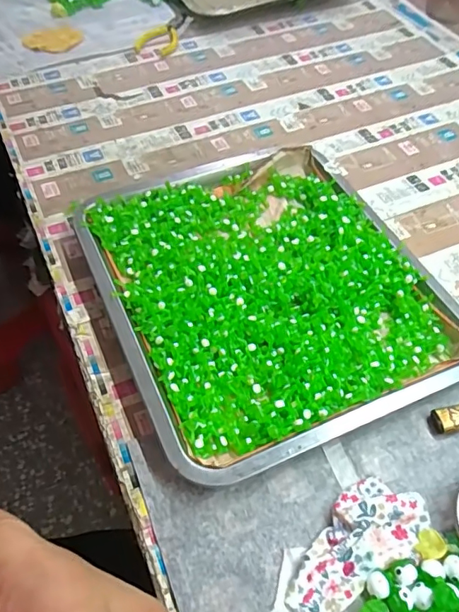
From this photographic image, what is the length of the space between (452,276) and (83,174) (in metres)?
0.393

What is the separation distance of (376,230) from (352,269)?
56 mm

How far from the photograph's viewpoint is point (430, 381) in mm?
355

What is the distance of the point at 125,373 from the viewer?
0.393 m

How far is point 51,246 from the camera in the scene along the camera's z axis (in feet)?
1.603

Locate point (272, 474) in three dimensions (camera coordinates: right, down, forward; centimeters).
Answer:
(3.0, 11.6, 33.3)

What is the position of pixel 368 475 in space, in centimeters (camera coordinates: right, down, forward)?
(9.6, 11.7, 33.1)

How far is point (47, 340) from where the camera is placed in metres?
1.198

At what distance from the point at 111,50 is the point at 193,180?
13.70 inches

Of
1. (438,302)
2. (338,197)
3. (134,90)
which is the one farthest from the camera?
(134,90)

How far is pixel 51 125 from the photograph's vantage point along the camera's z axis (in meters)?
0.632

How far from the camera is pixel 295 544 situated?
30.3 cm

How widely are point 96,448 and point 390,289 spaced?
843mm

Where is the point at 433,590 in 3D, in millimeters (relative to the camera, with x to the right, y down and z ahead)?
(119, 167, 273)

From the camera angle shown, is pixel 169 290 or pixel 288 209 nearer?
pixel 169 290

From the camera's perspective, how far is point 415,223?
0.496m

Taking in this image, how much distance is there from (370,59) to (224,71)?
0.200 m

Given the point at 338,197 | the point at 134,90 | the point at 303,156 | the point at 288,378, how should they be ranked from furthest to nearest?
the point at 134,90, the point at 303,156, the point at 338,197, the point at 288,378

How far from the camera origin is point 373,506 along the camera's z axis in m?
0.304

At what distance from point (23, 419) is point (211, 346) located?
896mm

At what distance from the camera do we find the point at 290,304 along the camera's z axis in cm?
41.3

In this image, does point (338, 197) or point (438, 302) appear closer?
point (438, 302)

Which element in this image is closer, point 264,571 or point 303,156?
point 264,571
